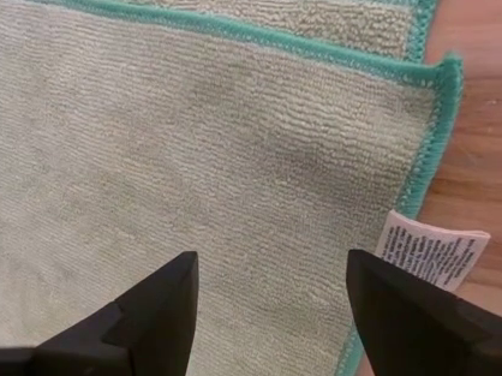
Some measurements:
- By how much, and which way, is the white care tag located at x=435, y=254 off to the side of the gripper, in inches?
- right: 2.1 inches
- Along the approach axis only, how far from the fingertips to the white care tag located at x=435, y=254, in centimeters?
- 1.5 centimeters
